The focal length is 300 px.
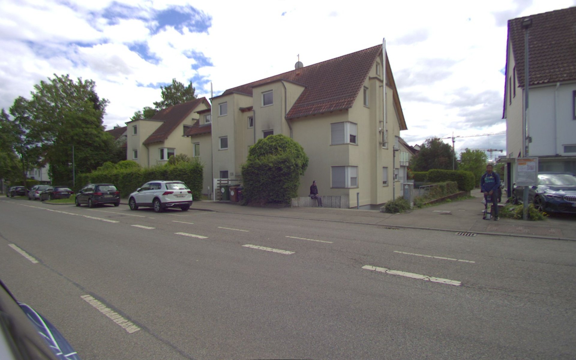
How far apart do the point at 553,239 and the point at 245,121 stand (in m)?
20.9

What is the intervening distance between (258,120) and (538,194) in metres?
16.9

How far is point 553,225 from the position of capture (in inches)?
335

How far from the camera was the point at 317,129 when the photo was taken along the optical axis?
20.4 m

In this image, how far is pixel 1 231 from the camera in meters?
9.92

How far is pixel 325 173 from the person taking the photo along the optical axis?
20.1 metres

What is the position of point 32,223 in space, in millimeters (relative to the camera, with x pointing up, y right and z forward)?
(-1729, -10081, 12028)

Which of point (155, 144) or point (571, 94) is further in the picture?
point (155, 144)

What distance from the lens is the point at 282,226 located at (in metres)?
10.2

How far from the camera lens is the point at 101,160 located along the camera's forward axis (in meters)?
38.5

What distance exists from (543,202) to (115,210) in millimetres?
19763

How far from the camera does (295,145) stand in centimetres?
1787

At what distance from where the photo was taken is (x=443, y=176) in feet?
96.1

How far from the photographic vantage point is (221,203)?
1884 centimetres

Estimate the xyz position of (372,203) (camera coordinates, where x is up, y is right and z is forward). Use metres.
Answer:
(-1.75, 6.41, 21.58)

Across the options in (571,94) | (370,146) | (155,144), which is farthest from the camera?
(155,144)

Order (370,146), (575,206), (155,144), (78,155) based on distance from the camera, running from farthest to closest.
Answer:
1. (78,155)
2. (155,144)
3. (370,146)
4. (575,206)

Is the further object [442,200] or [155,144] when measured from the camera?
[155,144]

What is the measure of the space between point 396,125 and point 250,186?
50.9 feet

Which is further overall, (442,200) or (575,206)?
(442,200)

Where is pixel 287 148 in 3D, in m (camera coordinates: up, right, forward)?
(1.74, 0.22, 17.31)

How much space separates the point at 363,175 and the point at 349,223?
1065 cm

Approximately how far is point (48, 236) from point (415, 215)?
12.2m
